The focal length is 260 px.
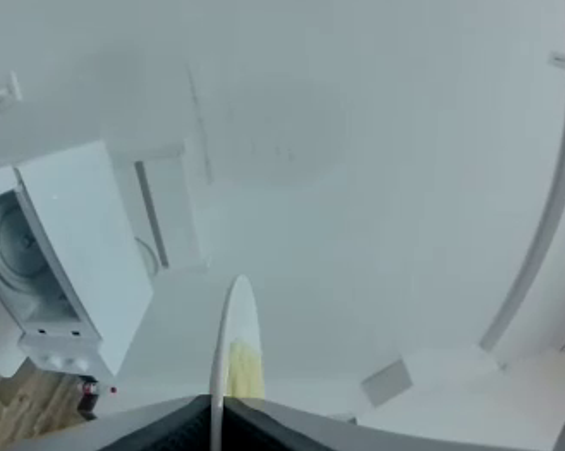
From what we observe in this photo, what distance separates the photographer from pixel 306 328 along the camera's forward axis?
2.949 feet

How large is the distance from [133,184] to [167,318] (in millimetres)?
488

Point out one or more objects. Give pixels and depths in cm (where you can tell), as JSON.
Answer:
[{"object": "microwave", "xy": [45, 273], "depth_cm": 44.5}, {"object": "plate", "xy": [229, 366]}]

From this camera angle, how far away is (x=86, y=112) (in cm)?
50.6

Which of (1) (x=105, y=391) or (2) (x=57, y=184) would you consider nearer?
(2) (x=57, y=184)

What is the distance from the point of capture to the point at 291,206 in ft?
2.288

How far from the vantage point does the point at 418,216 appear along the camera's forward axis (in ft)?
2.517

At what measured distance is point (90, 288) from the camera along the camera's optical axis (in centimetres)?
37.4

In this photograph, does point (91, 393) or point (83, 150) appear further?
point (91, 393)

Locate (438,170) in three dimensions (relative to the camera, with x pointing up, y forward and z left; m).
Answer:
(0.159, 0.715, -0.435)

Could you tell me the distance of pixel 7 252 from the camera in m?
0.344

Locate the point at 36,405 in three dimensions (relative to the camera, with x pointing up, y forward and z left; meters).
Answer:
(-0.746, 0.600, 1.002)

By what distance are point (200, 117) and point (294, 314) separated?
26.27 inches

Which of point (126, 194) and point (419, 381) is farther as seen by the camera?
point (419, 381)

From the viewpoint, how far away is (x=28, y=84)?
438 millimetres

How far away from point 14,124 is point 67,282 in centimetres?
55.0

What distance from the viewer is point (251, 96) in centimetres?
57.5

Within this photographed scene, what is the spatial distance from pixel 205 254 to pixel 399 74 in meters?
0.682
